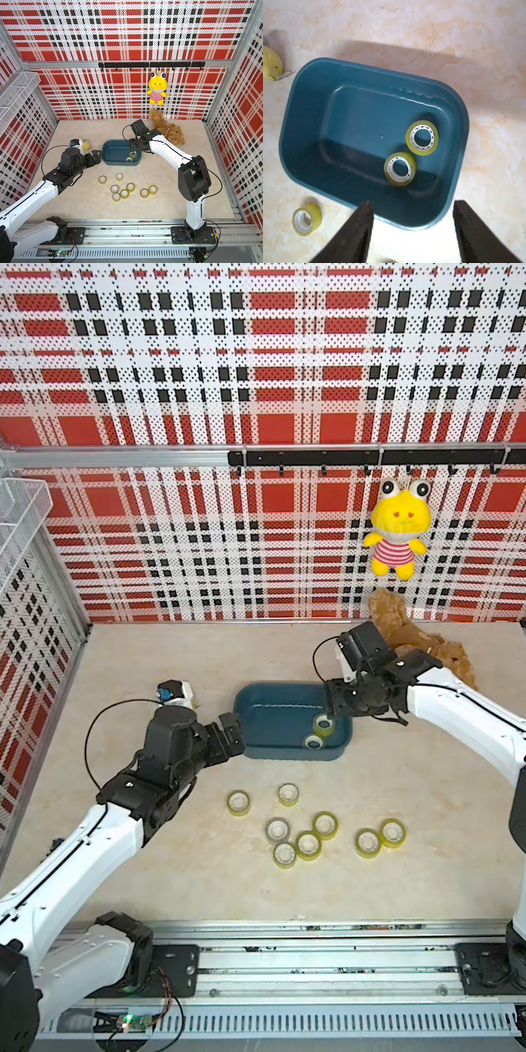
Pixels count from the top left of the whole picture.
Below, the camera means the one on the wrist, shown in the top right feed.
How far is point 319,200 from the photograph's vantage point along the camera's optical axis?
288mm

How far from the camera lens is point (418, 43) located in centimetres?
24.4

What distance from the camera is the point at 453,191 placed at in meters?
0.158

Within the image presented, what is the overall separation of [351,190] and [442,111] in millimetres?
172

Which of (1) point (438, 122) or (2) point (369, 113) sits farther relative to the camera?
(2) point (369, 113)

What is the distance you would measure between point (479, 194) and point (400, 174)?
0.398 feet

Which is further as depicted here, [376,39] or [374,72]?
[376,39]

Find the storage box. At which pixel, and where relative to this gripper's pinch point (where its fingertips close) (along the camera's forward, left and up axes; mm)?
(358, 109), offset (173, 72, 86)

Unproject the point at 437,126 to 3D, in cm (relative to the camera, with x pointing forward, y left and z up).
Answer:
(22.5, -6.9, 0.8)

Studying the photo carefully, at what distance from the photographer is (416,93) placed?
211mm

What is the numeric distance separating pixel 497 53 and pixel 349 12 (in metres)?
0.271

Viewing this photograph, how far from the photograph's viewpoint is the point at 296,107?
23.4cm

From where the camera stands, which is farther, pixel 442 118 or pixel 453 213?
pixel 442 118

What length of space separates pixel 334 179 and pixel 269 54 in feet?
0.802

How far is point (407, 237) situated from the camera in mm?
236

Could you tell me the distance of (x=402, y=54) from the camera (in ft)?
0.823

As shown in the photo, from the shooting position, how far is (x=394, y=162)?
0.789 ft

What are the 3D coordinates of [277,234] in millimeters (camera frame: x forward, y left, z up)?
(311, 222, -186)
